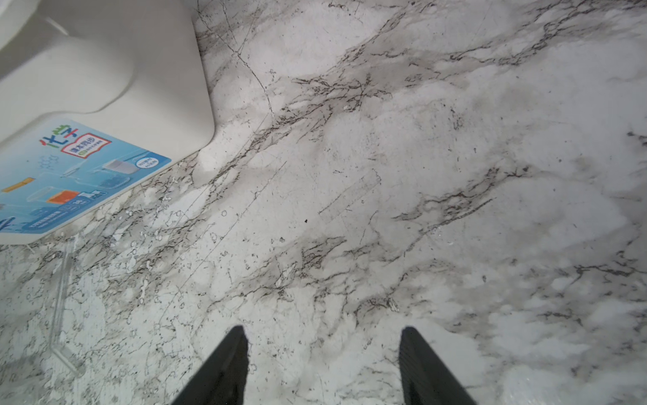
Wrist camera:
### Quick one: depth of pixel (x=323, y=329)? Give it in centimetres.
22cm

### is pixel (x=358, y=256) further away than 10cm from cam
yes

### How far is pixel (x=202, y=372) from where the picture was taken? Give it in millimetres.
77mm

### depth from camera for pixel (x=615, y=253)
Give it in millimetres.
176mm

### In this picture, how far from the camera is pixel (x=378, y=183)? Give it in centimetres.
23cm

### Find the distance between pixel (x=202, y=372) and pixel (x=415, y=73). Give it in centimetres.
24cm

